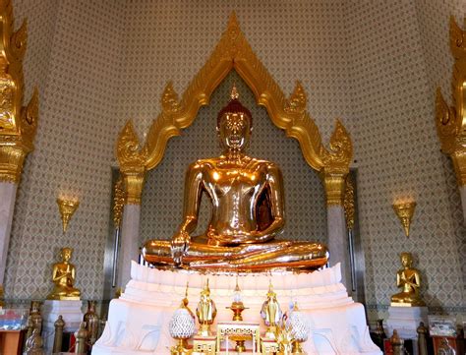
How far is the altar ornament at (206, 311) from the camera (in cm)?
252.9
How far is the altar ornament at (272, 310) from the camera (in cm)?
253.9
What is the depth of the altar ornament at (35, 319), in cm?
452.0
